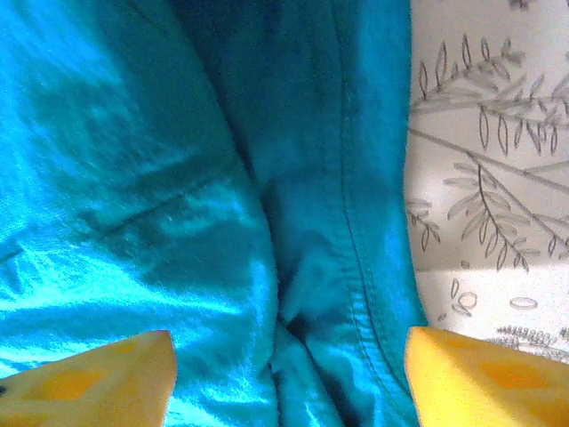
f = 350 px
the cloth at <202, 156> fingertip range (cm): 6
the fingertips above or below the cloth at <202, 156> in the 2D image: below
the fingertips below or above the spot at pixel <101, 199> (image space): below
